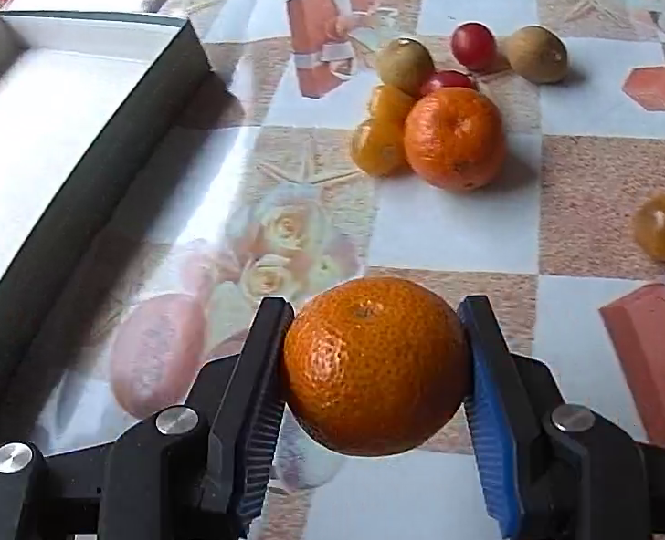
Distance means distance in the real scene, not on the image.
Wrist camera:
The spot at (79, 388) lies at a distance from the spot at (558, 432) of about 19.5 centimeters.
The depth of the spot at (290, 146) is 24.8 centimeters.
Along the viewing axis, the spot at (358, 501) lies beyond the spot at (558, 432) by 9.3 centimeters.
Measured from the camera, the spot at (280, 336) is 11.1 centimeters away.
